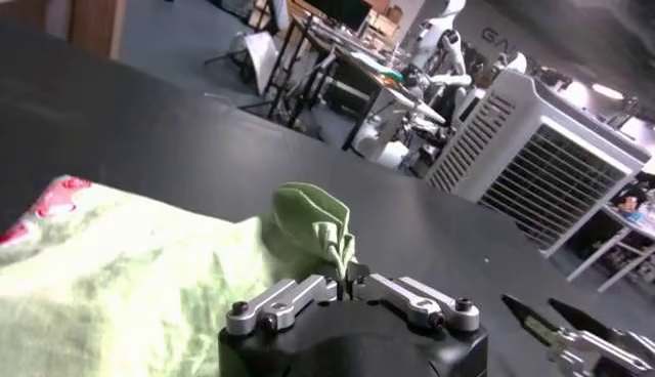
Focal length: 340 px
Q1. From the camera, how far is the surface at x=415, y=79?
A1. Estimated at 261.9 cm.

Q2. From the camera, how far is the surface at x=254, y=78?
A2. Estimated at 331.2 cm.

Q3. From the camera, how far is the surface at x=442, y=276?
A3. Estimated at 48.5 cm.

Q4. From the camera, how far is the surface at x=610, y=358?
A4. Estimated at 26.6 cm.

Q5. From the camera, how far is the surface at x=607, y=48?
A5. Estimated at 704.2 cm.

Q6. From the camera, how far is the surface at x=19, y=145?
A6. Estimated at 30.1 cm.

